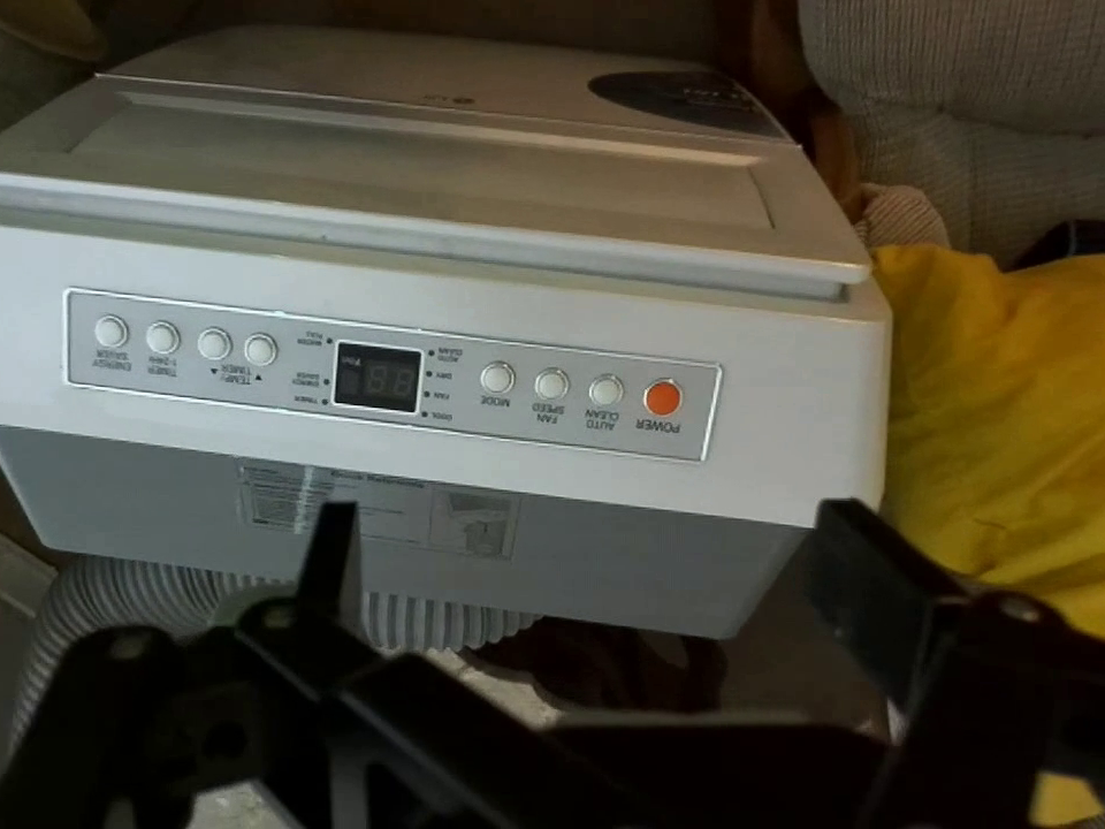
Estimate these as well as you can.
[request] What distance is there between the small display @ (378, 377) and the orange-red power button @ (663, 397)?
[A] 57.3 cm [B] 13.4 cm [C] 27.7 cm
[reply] B
